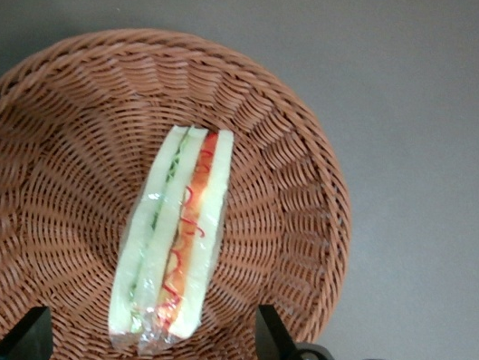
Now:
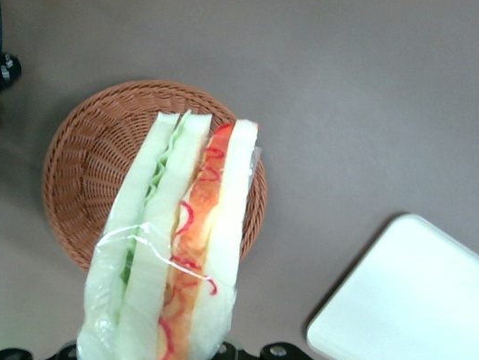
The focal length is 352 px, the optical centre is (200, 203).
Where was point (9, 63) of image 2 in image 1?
out of view
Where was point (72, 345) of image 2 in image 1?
on the gripper
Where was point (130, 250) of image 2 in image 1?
moved
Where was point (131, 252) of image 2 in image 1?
moved
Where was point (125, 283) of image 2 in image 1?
moved
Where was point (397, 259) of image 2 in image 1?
out of view
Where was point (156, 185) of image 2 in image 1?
moved
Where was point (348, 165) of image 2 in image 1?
[438, 308]
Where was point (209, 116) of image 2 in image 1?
moved
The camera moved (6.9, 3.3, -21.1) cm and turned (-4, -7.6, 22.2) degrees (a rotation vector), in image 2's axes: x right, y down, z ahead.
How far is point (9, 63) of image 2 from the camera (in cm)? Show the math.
Same point in image 1: out of view, so can't triangulate
Depth ≈ 45.2 cm
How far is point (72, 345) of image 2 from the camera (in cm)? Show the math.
Same point in image 1: it moves with the camera, so can't triangulate
Depth ≈ 11.4 cm
